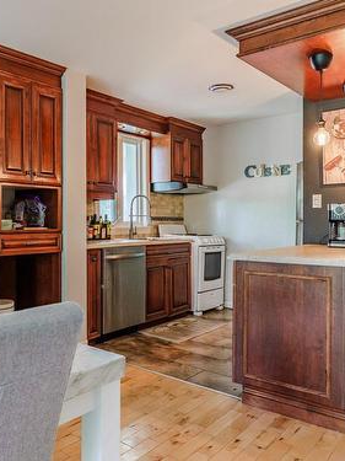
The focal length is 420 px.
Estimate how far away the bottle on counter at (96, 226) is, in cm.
440.2
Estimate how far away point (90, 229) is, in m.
4.35
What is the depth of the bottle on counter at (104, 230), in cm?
448.4
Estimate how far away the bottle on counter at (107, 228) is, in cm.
454.3
